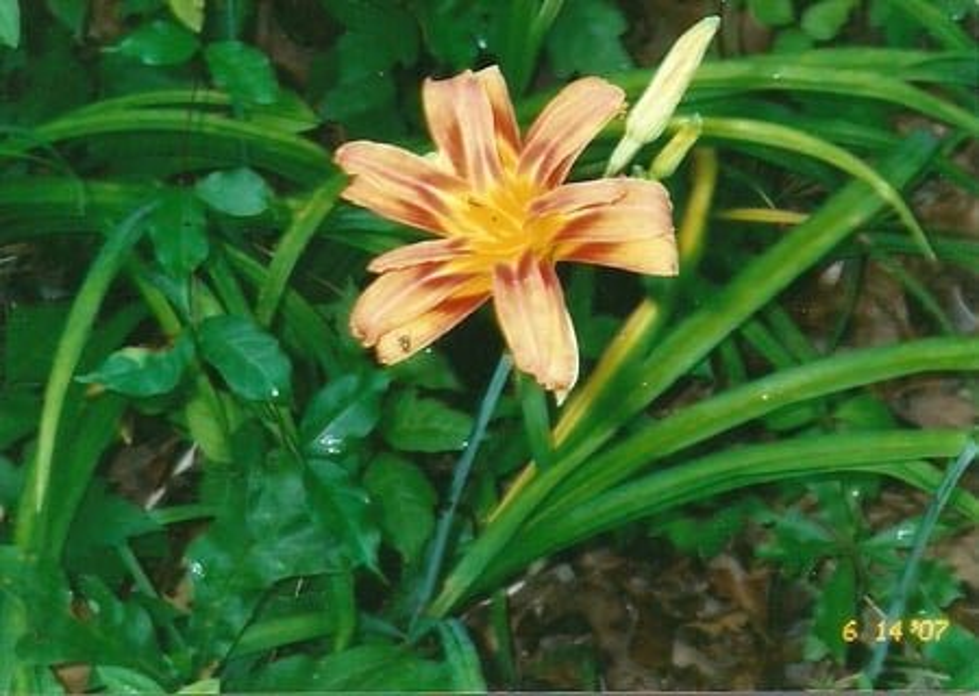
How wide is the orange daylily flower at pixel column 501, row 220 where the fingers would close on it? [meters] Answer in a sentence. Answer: In reality, the orange daylily flower at pixel column 501, row 220 is 0.113 m wide.
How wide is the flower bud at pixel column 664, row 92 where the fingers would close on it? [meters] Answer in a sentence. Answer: In reality, the flower bud at pixel column 664, row 92 is 0.012 m wide.
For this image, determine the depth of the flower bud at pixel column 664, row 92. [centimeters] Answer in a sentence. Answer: Seen from the camera, the flower bud at pixel column 664, row 92 lies at a depth of 88.0 cm.
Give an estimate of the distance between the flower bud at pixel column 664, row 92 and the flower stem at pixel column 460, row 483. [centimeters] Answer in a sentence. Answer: Between the flower bud at pixel column 664, row 92 and the flower stem at pixel column 460, row 483, the distance is 15.8 cm.
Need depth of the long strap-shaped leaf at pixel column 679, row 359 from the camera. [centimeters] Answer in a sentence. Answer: In this image, the depth of the long strap-shaped leaf at pixel column 679, row 359 is roughly 92.3 cm.
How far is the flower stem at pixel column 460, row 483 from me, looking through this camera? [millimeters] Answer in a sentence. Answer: The flower stem at pixel column 460, row 483 lies at roughly 926 mm from the camera.
